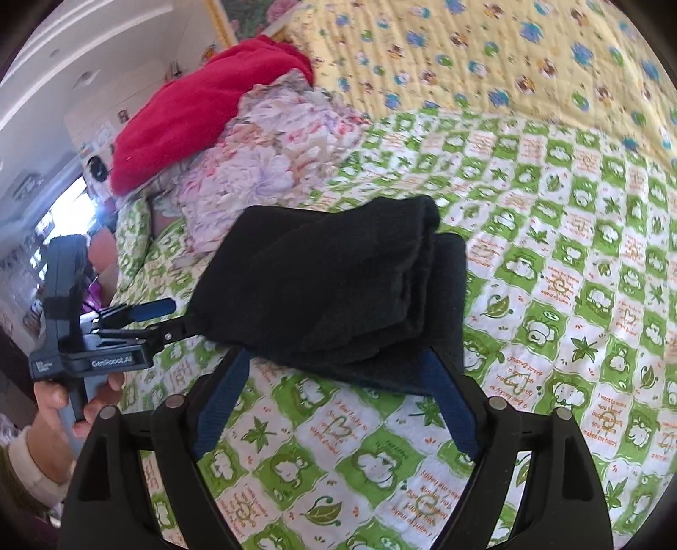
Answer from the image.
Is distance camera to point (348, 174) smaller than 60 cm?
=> Yes.
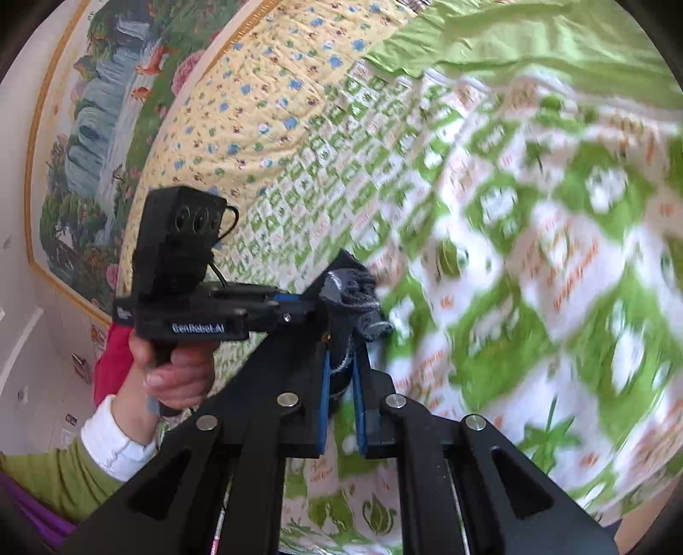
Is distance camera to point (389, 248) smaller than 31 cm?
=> Yes.
